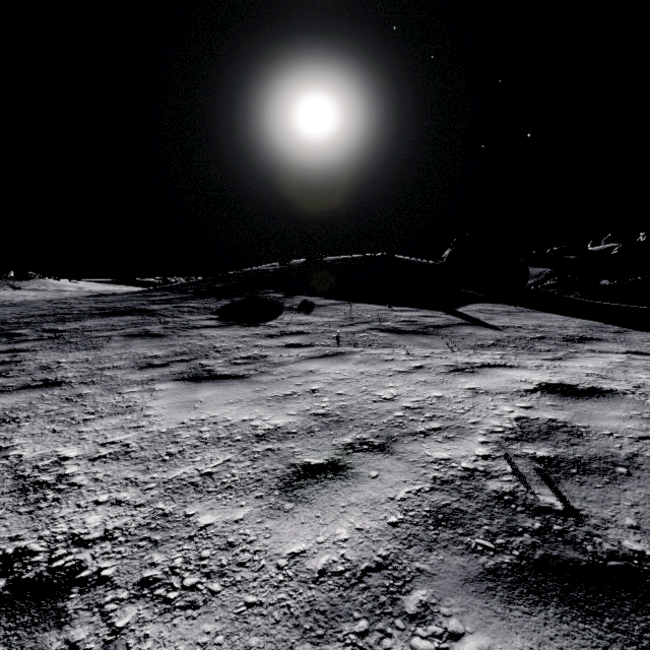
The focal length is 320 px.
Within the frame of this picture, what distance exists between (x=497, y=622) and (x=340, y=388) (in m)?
2.34

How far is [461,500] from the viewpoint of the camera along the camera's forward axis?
157 cm

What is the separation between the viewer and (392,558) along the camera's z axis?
1285 millimetres

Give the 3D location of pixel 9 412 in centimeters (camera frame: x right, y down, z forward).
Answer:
(-344, 96, 355)

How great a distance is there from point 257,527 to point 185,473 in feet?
2.46

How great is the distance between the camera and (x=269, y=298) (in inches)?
486

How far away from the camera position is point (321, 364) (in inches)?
176

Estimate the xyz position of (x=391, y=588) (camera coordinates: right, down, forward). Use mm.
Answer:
(239, 946, 1167)

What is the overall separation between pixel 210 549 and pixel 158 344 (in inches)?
231

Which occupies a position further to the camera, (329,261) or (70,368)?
(329,261)

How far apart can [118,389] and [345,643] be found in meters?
4.11

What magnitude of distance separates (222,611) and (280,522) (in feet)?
1.41

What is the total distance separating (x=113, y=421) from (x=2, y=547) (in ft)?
5.12

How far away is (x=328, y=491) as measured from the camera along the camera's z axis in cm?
171

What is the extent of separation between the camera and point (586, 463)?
1803mm

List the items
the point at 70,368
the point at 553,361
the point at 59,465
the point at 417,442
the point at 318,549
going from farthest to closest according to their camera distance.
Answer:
the point at 70,368
the point at 553,361
the point at 59,465
the point at 417,442
the point at 318,549

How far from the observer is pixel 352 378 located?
365 cm

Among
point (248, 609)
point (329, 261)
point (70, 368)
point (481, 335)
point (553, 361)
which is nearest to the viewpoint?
point (248, 609)

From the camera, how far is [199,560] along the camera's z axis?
1.35 metres

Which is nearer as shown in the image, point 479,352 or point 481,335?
point 479,352

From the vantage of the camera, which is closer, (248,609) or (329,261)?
(248,609)

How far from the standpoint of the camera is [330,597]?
45.1 inches

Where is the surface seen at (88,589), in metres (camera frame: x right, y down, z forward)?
(-0.91, 1.02, 1.26)
